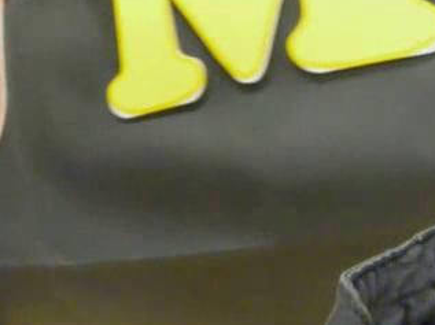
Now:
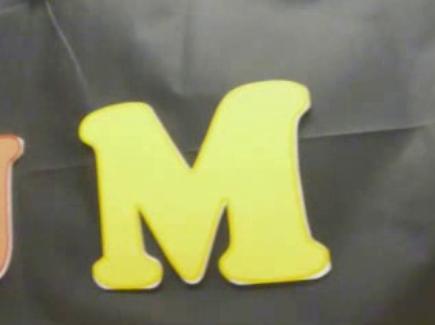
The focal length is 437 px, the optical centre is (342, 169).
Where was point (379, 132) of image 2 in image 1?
out of view
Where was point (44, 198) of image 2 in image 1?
[43, 24]
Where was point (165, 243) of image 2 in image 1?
[208, 32]
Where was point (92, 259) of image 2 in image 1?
[107, 80]
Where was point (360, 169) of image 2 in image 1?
out of view
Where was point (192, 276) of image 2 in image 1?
[250, 71]
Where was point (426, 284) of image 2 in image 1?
out of view
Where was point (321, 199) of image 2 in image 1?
out of view
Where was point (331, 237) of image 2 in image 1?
out of view
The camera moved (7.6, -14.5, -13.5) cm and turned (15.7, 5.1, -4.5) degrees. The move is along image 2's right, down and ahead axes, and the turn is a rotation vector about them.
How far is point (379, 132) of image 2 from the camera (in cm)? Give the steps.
In image 1: out of view, so can't triangulate
Estimated depth ≈ 52.8 cm
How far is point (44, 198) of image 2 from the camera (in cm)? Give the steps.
In image 1: (43, 24)
Lens distortion: too large to triangulate
Estimated depth ≈ 49.6 cm
